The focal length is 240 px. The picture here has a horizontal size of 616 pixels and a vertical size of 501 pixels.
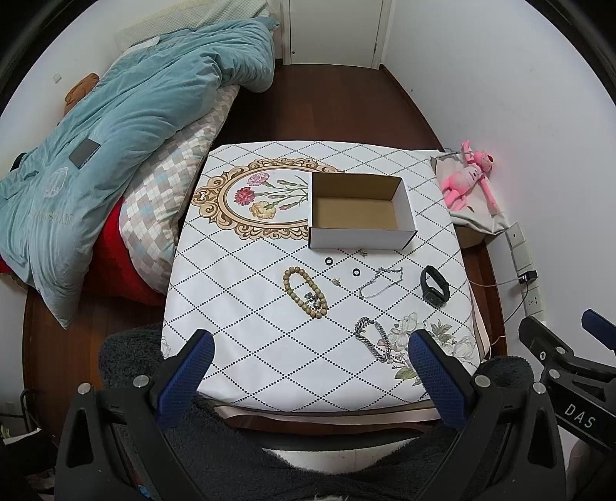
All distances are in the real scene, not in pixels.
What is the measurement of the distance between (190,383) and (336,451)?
0.355 m

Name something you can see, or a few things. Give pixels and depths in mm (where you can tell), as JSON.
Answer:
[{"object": "black smart band", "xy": [435, 285]}, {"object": "thin silver chain", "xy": [381, 281]}, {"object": "pink plush toy", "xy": [468, 179], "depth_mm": 761}, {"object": "patterned table", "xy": [239, 308], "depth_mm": 371}, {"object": "wooden bead bracelet", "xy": [306, 291]}, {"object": "thick silver chain bracelet", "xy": [374, 339]}]

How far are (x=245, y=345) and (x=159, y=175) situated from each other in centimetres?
42.8

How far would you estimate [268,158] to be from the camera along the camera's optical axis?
50.5 centimetres

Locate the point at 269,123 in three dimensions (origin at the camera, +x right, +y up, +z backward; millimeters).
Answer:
(-242, 822, -1217)

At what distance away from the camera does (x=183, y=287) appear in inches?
14.93

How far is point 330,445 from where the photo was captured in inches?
12.22

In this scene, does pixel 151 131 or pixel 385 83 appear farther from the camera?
pixel 385 83

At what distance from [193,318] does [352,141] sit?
1.187 metres

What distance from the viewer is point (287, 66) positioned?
163.8cm

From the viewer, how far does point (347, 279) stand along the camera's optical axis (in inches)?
15.61

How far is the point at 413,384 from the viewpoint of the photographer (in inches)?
12.78

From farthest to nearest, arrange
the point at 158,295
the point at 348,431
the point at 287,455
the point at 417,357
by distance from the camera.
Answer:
the point at 158,295, the point at 348,431, the point at 287,455, the point at 417,357

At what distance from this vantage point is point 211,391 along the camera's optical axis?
311mm

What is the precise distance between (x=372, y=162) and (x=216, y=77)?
1.757ft

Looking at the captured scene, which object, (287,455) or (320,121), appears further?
(320,121)

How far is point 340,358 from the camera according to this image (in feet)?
1.130

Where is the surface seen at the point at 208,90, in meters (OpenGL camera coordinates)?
(-0.290, 0.490, -0.499)
